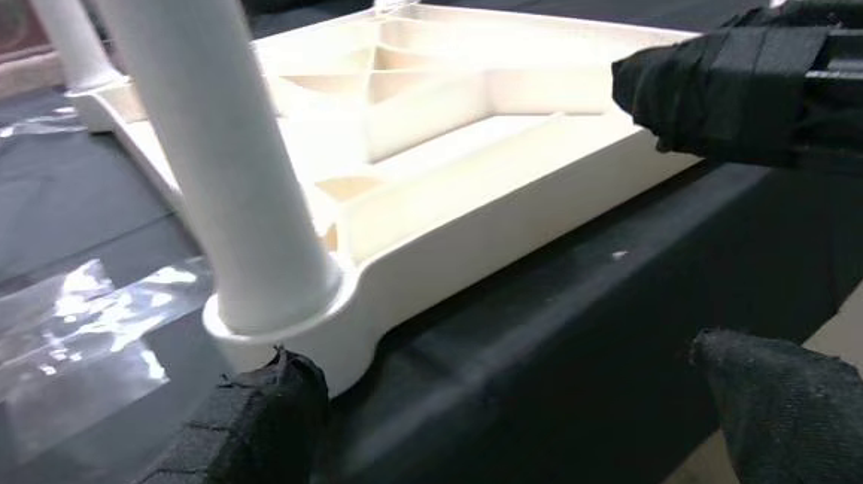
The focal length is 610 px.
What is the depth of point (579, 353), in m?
0.213
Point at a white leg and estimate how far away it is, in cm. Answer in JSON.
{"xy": [295, 274], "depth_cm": 17.3}
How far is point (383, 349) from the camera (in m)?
0.208
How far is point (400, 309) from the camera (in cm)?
21.2
